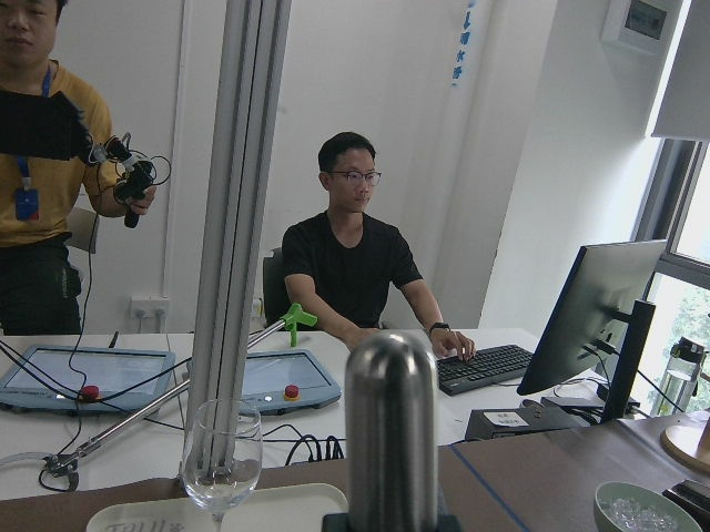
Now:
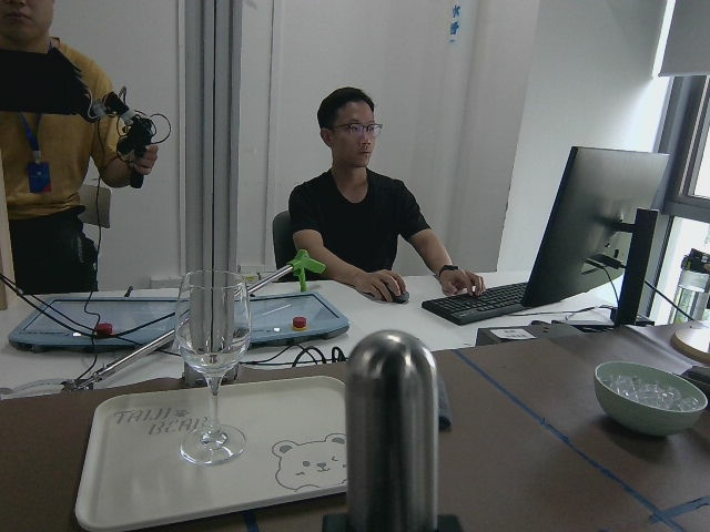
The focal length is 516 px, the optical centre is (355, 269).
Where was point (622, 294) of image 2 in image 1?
[615, 380]
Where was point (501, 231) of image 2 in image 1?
[489, 277]
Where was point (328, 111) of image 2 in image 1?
[329, 155]
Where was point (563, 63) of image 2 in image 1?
[561, 118]
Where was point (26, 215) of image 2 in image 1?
[9, 243]
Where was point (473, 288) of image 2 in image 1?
[463, 350]
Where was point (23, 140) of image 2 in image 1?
[14, 165]
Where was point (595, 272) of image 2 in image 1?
[589, 356]
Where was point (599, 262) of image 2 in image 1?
[594, 347]
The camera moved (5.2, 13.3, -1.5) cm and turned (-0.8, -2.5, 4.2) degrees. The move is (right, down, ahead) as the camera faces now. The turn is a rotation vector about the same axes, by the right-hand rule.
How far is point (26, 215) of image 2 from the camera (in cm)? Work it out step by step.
Match in image 1: (9, 243)
Lens distortion: small
Without the rotation = (9, 243) rotated by (0.8, 2.5, -4.2) degrees = (39, 261)
Disparity in y = 261 - 215 = 46 px
Pixels from centre = 261 - 269 = -8 px
Depth = (focal length * move down - pixels from centre * move ahead) / disparity = (516 * 13.3 - (-8) * (-1.5)) / 46 = (6862.8 - 12) / 46 = 6850.8 / 46 = 148.9 cm
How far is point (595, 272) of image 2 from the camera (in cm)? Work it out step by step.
Match in image 1: (589, 356)
Lens distortion: small
Without the rotation = (589, 356) rotated by (0.8, 2.5, -4.2) degrees = (622, 332)
Disparity in y = 332 - 272 = 60 px
Pixels from centre = 332 - 269 = 63 px
Depth = (focal length * move down - pixels from centre * move ahead) / disparity = (516 * 13.3 - 63 * (-1.5)) / 60 = (6862.8 - (-94.5)) / 60 = 6957.3 / 60 = 116.0 cm
